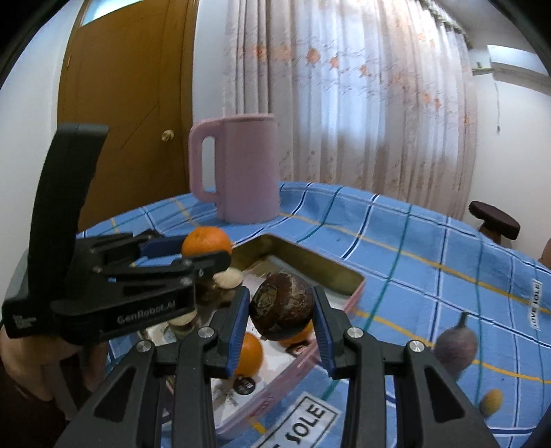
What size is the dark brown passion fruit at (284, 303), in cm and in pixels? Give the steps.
Actual span ~ 3.6 cm
Edge pixels: (260, 334), (304, 279)
Apparent span = sqrt((304 - 260)**2 + (334 - 279)**2) = 70 px
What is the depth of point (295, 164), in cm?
105.2
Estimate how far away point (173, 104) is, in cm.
79.9
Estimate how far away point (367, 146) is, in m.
1.111
